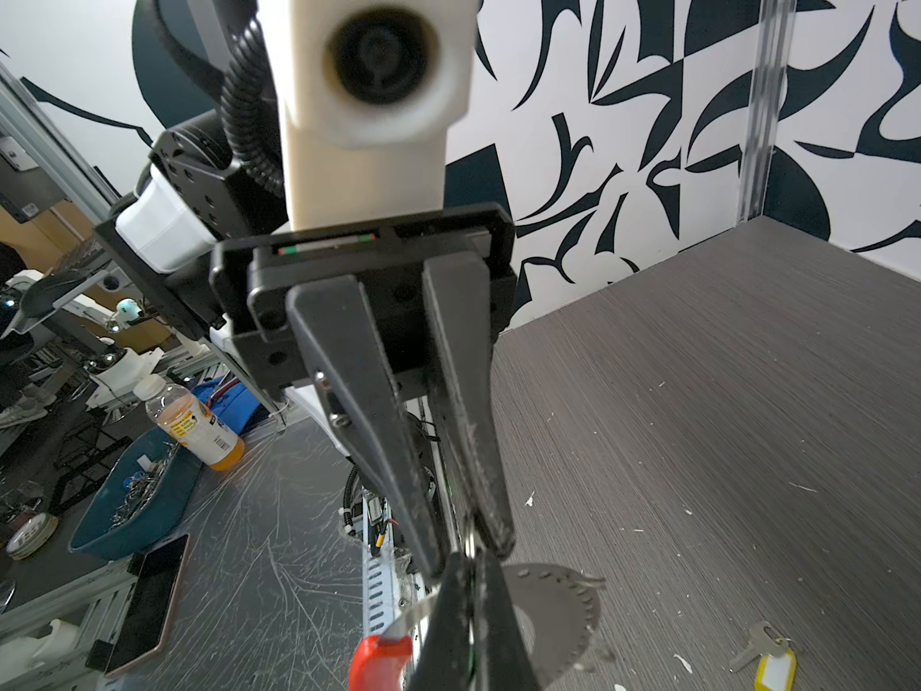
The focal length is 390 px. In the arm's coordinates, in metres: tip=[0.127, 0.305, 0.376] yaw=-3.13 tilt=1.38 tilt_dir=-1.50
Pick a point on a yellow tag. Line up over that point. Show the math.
Yellow tag: pixel (775, 669)
Spot straight below the gripper: below the picture
Error right in the picture: about 0.150 m
Error up in the picture: about 0.052 m
Picture right, in the arm's axes = (cos(yaw), sin(yaw)) = (cos(-3.13), sin(-3.13)) = (-1.000, -0.012)
Picture up, in the arm's axes = (-sin(yaw), cos(yaw)) = (0.012, -1.000)
Move = error right * picture right + error up * picture up = 0.150 * (-1.000, -0.012) + 0.052 * (0.012, -1.000) = (-0.149, -0.054) m
New position = tip + move = (0.127, 0.305) + (-0.149, -0.054) = (-0.022, 0.251) m
Distance to move = sqrt((-0.149)^2 + (-0.054)^2) = 0.158 m
Lined up already (within 0.02 m)? 0.158 >= 0.02, so no
